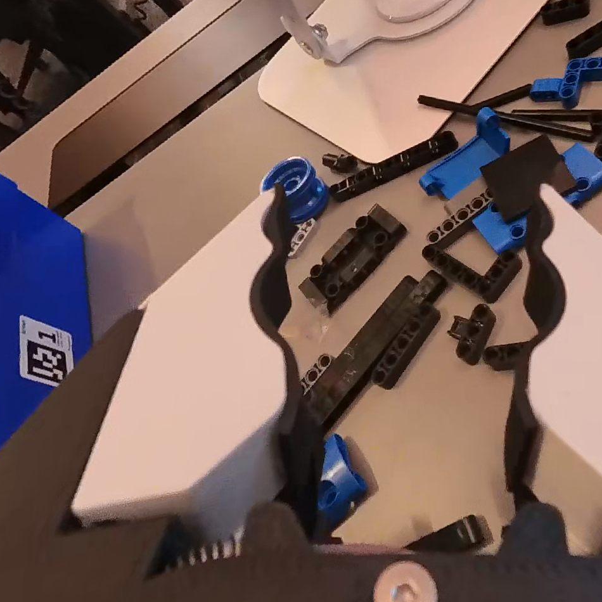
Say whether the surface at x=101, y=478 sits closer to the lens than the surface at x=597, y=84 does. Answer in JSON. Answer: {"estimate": true}
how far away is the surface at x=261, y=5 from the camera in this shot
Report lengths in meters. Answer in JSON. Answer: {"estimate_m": 0.407}
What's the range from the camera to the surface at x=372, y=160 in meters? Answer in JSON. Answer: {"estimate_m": 0.260}
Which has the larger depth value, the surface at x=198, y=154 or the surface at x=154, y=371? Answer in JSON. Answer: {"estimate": "surface at x=198, y=154"}
